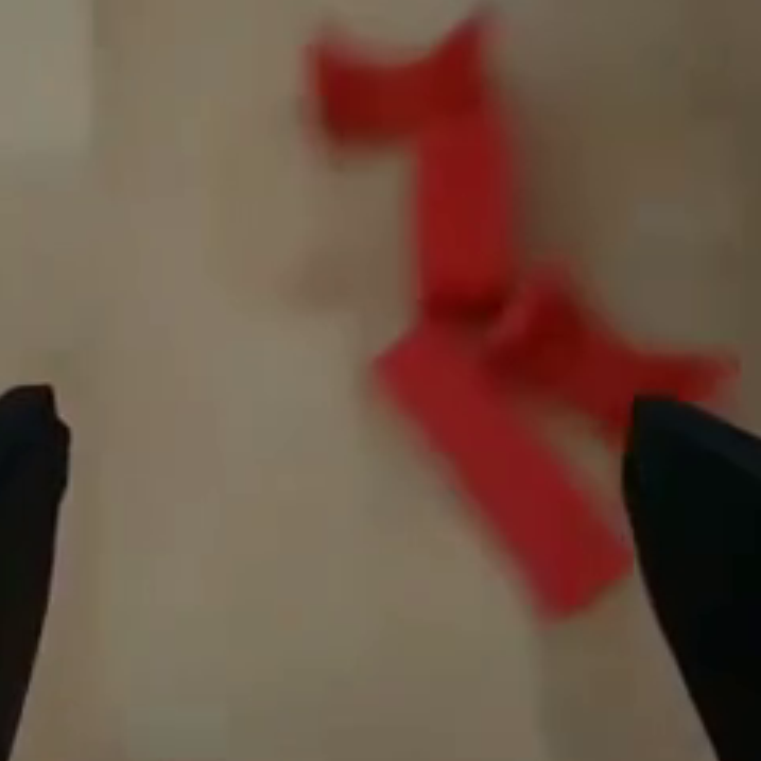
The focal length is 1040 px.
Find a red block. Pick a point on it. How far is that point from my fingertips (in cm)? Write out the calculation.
Where the fingertips would meet: pixel (333, 440), depth ~ 10.9 cm
Red block: pixel (549, 526), depth ~ 29.2 cm
Forward = object depth - fingertip depth = 29.2 - 10.9 = 18.3 cm
Right of the fingertips ~ 7.9 cm
Down from the fingertips ~ 5.6 cm
Straight-line distance = sqrt(forward**2 + right**2 + down**2) = sqrt(18.3**2 + 7.9**2 + 5.6**2) = 20.7 cm
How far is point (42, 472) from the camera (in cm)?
9.9
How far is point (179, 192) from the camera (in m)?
0.368
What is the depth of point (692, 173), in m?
0.335
